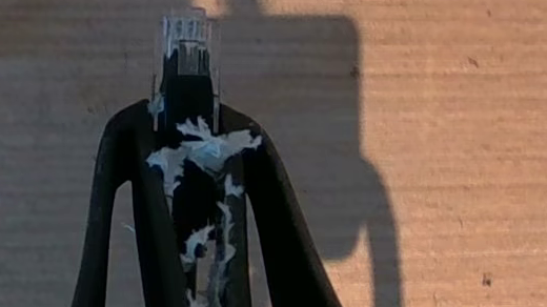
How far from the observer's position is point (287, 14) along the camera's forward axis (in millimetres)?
163

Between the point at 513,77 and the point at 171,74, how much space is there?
10.4 centimetres

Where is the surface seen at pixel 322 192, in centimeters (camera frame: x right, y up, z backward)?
(1.1, -0.9, -16.9)

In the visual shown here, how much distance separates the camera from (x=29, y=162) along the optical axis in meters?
0.148

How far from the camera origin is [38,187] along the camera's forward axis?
14.9cm

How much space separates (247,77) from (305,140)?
0.021 meters

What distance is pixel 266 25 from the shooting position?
16.2 cm

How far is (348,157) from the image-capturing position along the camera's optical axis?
17.1 cm

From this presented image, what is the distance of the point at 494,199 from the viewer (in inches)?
7.20

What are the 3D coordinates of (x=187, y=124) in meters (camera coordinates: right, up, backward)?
(-0.014, 0.004, -0.106)

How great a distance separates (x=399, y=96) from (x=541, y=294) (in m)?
0.063

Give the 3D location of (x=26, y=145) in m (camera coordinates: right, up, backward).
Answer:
(-0.056, 0.002, -0.147)

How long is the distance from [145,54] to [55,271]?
0.178 feet

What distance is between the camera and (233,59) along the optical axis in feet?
0.524

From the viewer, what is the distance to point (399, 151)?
0.572 ft

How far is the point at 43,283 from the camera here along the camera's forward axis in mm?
151

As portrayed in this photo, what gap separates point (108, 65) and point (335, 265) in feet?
0.238

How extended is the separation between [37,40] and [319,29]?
65 millimetres
